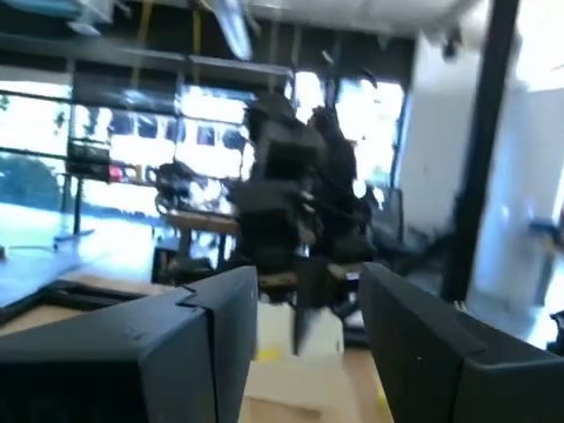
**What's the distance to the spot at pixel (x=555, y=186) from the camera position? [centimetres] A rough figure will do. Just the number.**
373

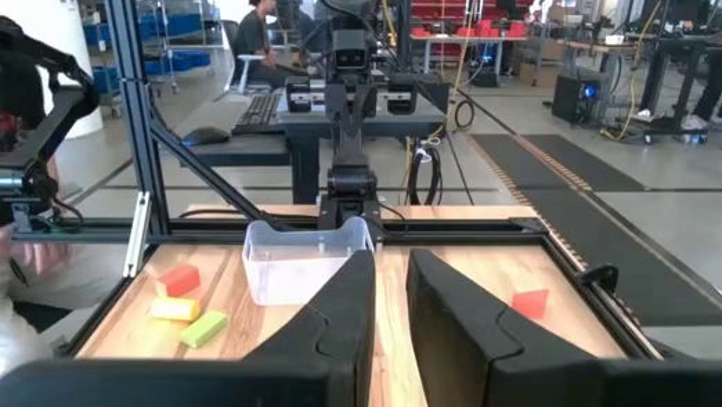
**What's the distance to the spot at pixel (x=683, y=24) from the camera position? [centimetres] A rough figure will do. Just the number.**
396

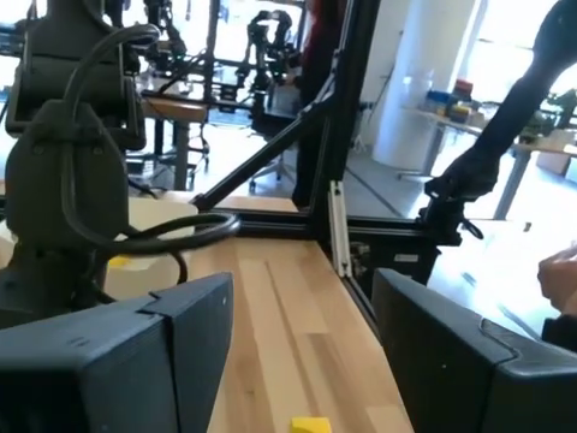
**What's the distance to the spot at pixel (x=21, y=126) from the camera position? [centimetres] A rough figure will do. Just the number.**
22

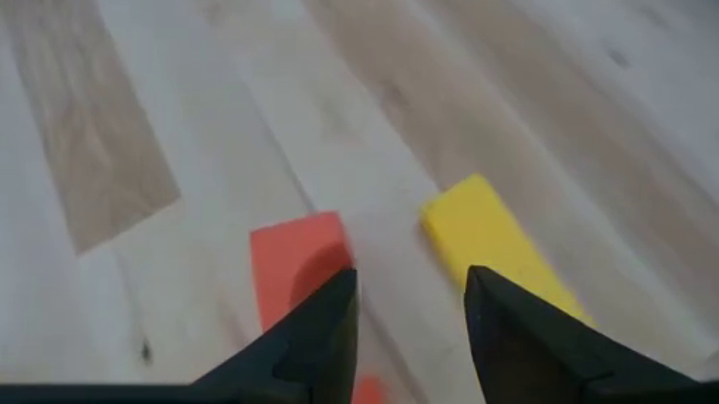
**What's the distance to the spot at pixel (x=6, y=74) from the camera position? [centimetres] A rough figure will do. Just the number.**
22

